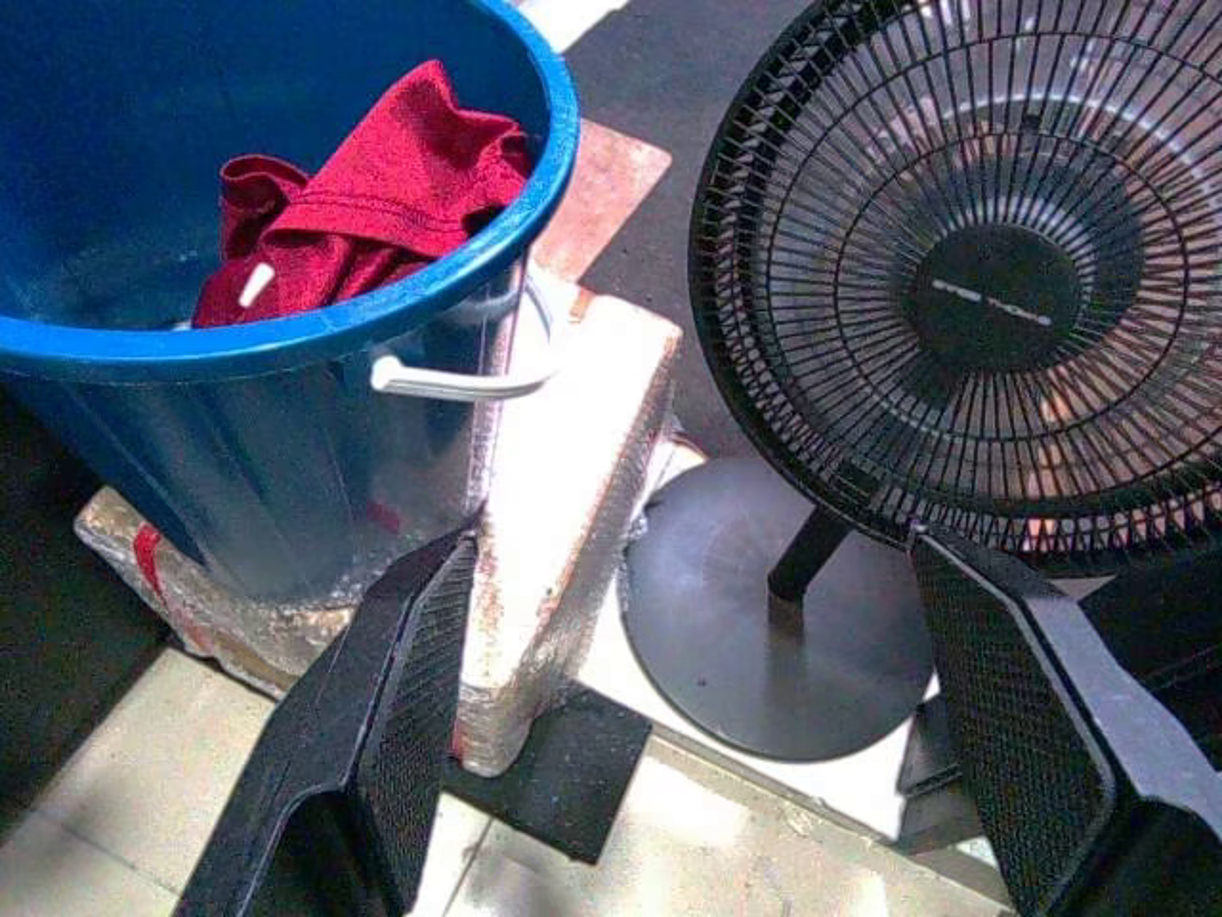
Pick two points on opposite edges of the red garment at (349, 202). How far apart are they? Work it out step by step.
Actual size ≈ 17.1 cm
Opposite edges: (218, 269), (512, 120)
Apparent size = √((512 - 218)² + (269 - 120)²) = 330 px
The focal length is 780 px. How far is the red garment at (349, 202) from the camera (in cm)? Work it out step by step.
Distance from the camera = focal length · actual size / apparent size = 780 · 17.1 / 330 = 40.4 cm
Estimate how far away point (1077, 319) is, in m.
0.381
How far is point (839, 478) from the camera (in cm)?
49.7
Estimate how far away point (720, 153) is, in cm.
42.9
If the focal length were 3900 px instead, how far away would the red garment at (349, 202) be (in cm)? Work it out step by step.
Distance from the camera = focal length · actual size / apparent size = 3900 · 17.1 / 330 = 202.1 cm
